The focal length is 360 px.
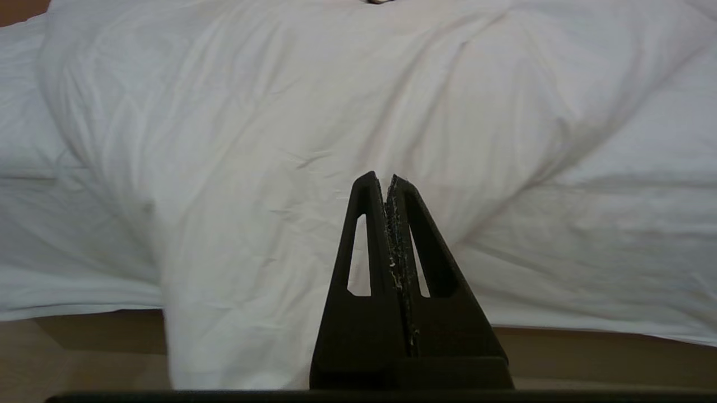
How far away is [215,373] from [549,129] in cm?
33.4

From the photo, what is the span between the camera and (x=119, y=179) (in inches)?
12.72

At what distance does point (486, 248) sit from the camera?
0.393 m

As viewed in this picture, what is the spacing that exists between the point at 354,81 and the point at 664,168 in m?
0.304

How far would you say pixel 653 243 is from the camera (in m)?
0.367

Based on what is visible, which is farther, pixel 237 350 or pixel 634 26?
pixel 634 26

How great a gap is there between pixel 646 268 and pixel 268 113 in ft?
1.376

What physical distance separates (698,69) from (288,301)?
56.2cm

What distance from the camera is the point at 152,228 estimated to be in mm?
303

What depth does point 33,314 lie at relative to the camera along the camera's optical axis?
516mm

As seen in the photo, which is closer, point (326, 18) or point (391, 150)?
point (391, 150)

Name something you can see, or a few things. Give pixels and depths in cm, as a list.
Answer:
- duvet (291, 140): 28.4 cm

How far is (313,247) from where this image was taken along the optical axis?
0.901 feet

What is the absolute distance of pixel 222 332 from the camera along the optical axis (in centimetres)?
25.7

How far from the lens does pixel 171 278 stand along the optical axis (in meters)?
0.275

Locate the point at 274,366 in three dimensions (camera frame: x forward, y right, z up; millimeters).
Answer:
(254, -59, -115)

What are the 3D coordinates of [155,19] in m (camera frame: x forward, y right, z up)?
(0.430, -0.241, 0.217)

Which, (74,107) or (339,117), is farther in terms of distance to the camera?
(74,107)
